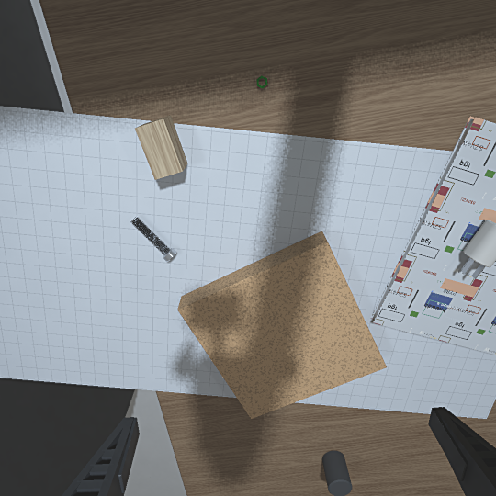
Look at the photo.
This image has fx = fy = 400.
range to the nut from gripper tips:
32.3 cm.
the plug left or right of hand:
Right.
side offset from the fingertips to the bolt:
9.5 cm left.
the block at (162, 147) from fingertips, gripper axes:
7.5 cm left; 2.8 cm up; 28.3 cm forward.
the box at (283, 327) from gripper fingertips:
33.1 cm.
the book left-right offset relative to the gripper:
21.1 cm right.
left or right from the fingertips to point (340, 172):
Right.
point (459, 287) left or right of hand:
Right.
